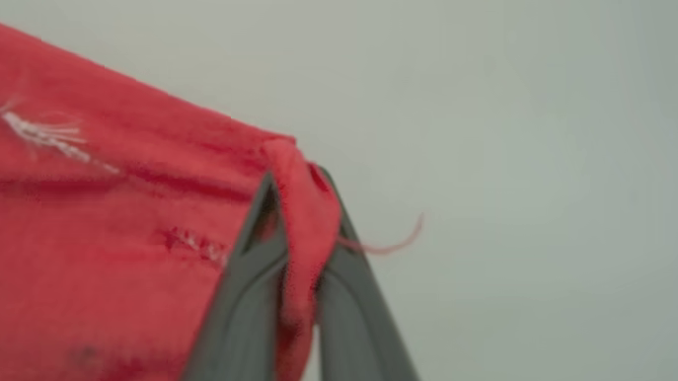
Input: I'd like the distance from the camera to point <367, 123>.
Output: Around 15.4 in.
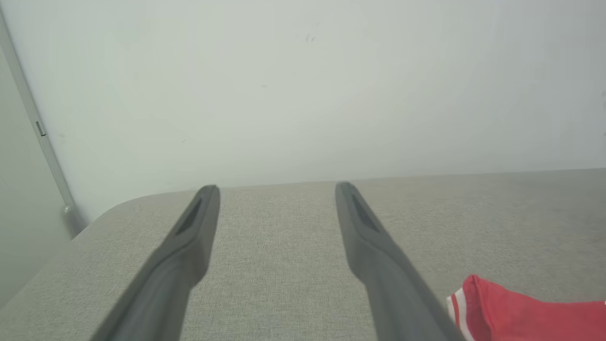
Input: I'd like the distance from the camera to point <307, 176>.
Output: Around 29.5 in.
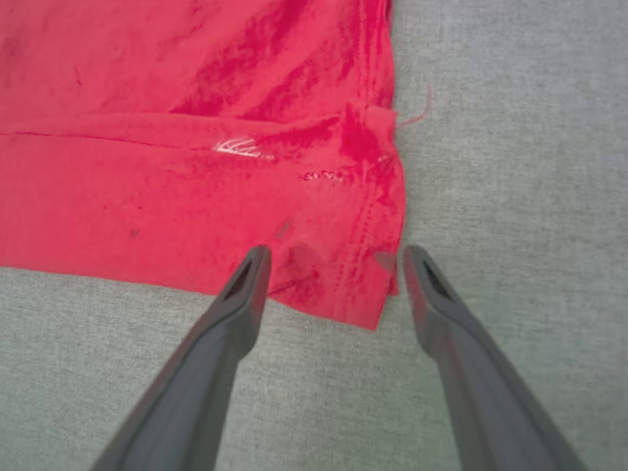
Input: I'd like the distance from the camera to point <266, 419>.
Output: Around 5.5 in.
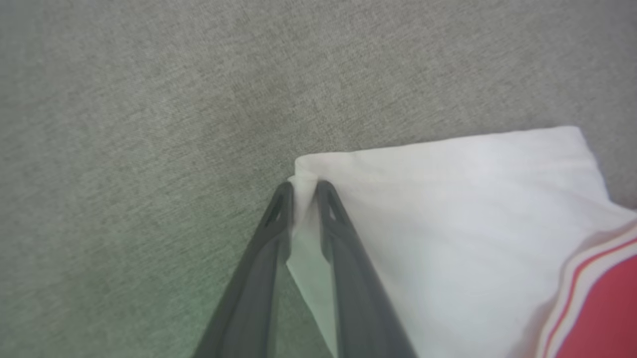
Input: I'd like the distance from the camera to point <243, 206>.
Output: Around 3.5 in.
